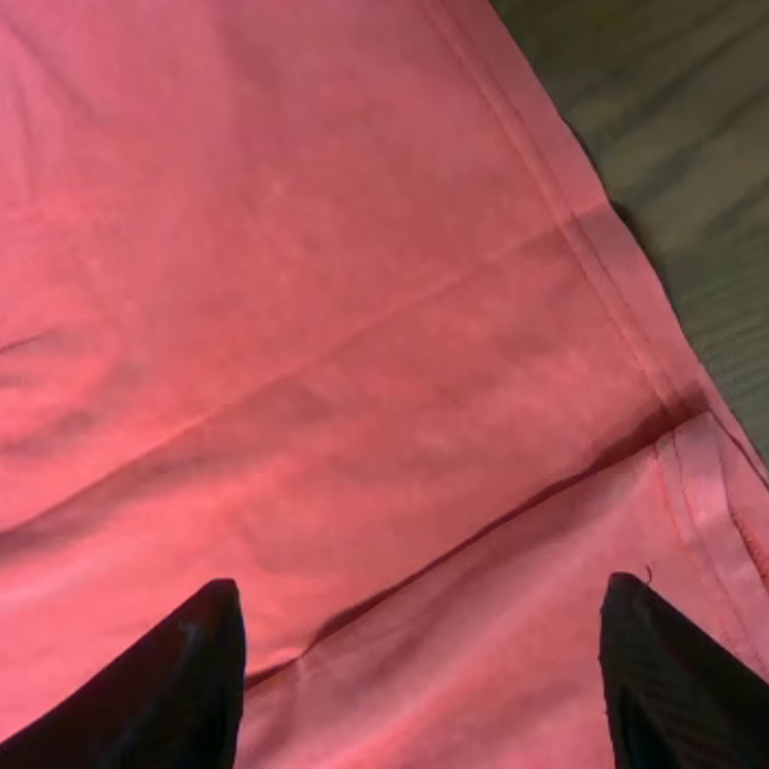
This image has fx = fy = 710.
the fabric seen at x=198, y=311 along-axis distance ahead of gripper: 17 centimetres
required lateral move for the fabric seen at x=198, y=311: left
